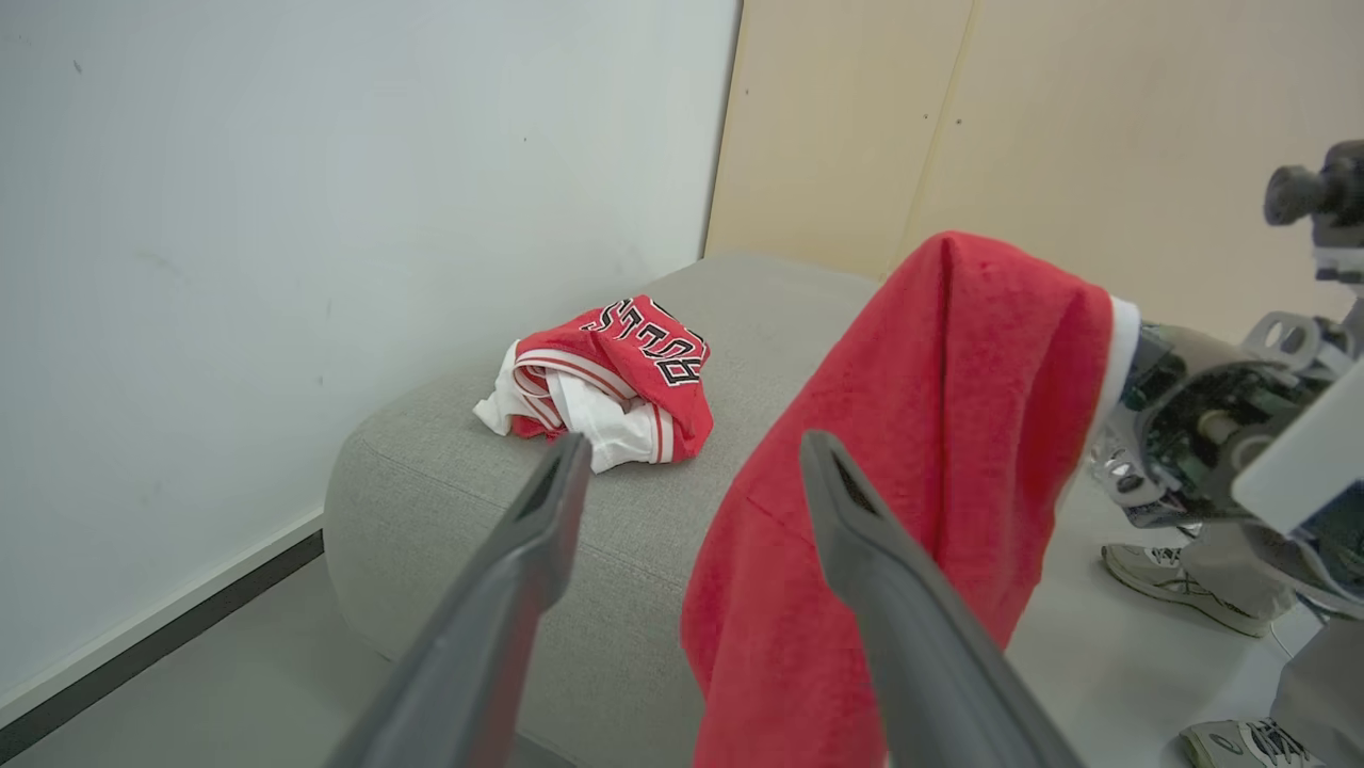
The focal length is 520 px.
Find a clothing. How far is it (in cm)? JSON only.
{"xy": [599, 377], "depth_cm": 42.0}
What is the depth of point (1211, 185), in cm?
116.6
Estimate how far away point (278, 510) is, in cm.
65.6
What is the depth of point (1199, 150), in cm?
114.9
